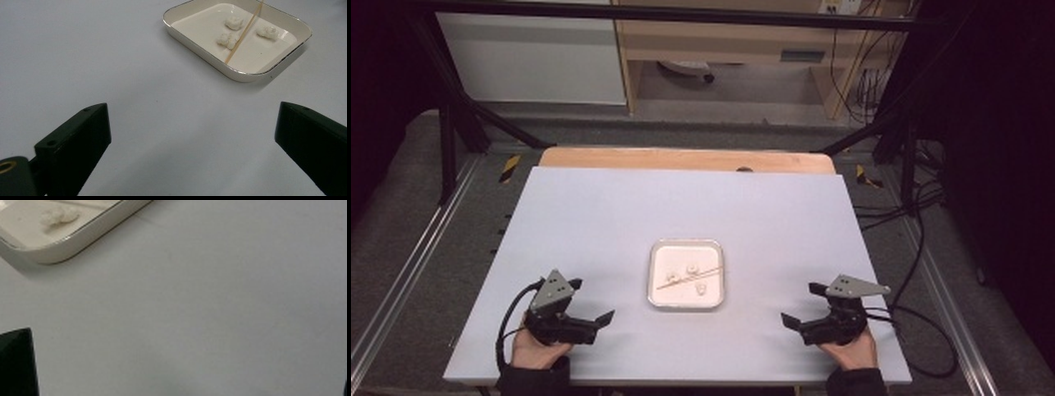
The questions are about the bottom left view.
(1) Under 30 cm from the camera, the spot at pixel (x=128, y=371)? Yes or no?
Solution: yes
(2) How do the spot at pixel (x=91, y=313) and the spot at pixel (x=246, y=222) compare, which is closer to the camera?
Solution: the spot at pixel (x=91, y=313)
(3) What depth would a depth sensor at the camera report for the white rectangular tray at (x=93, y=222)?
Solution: around 20 cm
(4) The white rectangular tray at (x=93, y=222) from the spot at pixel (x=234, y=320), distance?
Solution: around 11 cm
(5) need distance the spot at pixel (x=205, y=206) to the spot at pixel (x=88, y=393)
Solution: around 15 cm
